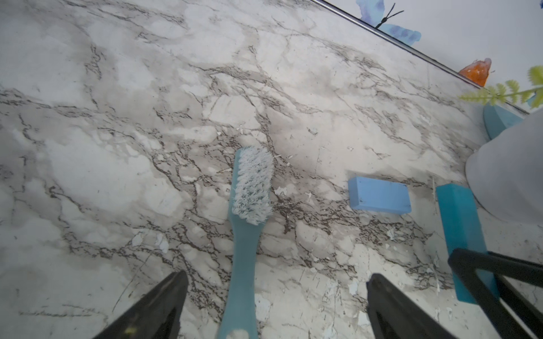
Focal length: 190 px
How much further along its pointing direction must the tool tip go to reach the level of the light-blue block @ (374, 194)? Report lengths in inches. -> Estimated 3.9 inches.
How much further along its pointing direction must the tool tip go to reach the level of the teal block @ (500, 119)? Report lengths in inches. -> Estimated 8.8 inches.
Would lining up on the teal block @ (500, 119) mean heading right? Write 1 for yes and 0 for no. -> 1
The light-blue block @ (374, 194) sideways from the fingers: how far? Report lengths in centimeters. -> 10.0 centimeters right or so.
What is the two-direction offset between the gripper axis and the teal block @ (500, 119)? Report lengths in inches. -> The gripper should go 13.3 inches right and 1.1 inches up.
